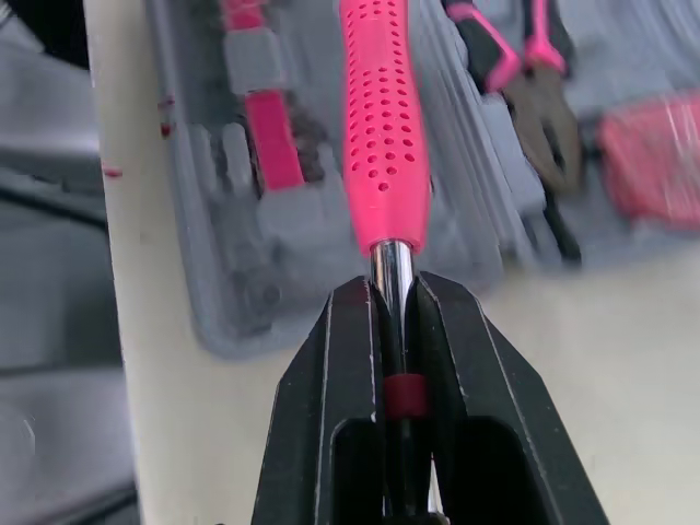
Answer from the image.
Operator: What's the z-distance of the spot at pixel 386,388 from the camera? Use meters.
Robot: The spot at pixel 386,388 sits 0.072 m from the camera.
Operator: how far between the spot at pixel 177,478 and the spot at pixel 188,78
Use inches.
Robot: The actual distance between the spot at pixel 177,478 and the spot at pixel 188,78 is close to 6.6 in.
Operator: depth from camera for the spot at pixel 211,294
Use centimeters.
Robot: From where the picture was taken, the spot at pixel 211,294 is about 16.5 cm away.
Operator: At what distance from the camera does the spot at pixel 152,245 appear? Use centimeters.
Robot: Relative to the camera, the spot at pixel 152,245 sits at a depth of 18.3 cm.
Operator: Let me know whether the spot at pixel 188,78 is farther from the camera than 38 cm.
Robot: no
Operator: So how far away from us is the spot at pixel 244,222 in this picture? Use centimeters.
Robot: The spot at pixel 244,222 lies at roughly 17.5 cm from the camera.
